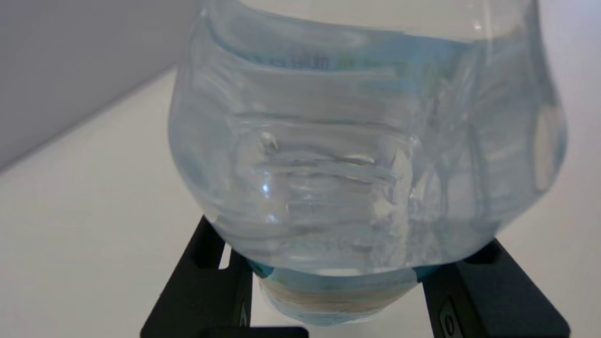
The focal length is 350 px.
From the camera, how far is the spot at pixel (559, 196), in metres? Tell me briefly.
The camera sees the spot at pixel (559, 196) at a depth of 0.255 metres.
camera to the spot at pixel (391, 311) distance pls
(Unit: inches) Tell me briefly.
The z-distance from the camera to the spot at pixel (391, 311) is 8.5 inches.
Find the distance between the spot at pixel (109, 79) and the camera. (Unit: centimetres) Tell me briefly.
From the viewpoint of this photo, the spot at pixel (109, 79) is 35.0 centimetres away.
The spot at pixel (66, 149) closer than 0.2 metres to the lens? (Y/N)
N
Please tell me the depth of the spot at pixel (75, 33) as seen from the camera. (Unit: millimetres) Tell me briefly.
The spot at pixel (75, 33) lies at roughly 308 millimetres from the camera.
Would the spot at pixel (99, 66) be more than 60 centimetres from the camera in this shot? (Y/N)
N
